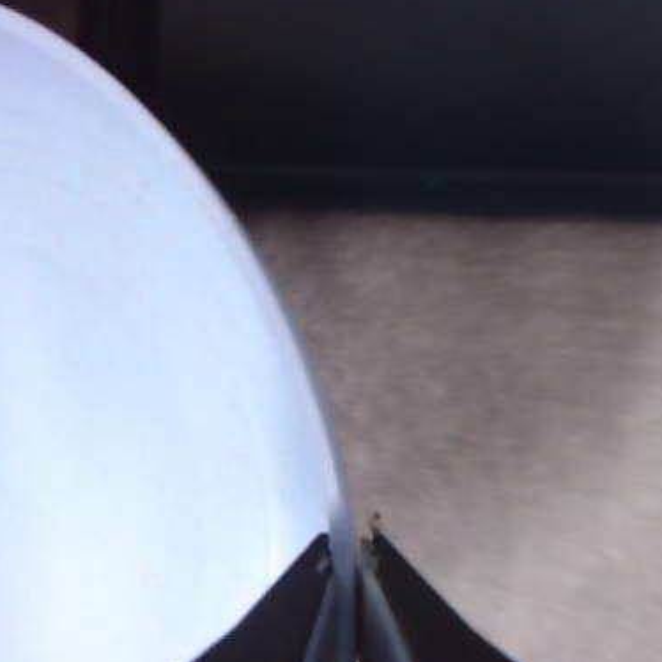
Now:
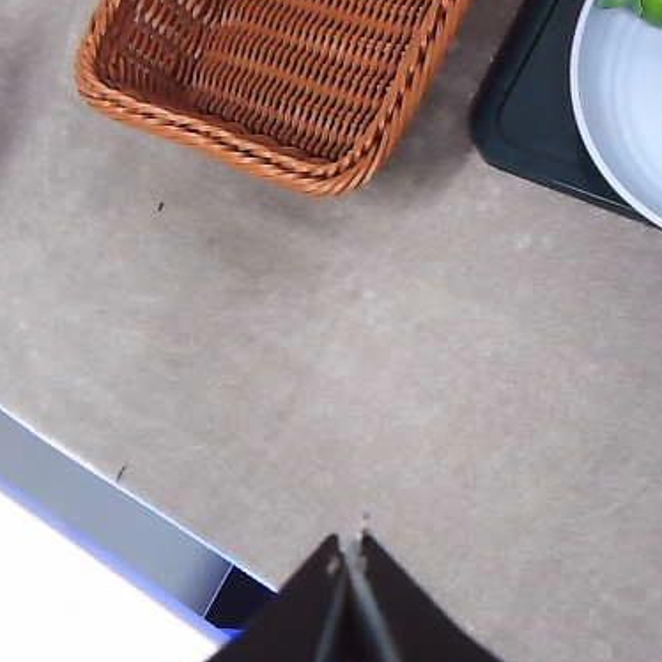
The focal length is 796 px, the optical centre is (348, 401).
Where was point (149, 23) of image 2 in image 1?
out of view
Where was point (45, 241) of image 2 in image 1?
out of view
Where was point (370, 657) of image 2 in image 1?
on the gripper
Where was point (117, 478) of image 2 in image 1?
out of view
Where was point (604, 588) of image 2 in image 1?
out of view
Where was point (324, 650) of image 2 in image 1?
on the gripper
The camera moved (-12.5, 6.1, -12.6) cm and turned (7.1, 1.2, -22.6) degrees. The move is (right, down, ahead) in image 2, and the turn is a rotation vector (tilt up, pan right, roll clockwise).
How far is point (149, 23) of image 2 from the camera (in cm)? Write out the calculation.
In image 1: out of view, so can't triangulate
Estimated depth ≈ 45.6 cm
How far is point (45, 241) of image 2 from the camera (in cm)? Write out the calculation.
In image 1: out of view, so can't triangulate
Estimated depth ≈ 50.0 cm
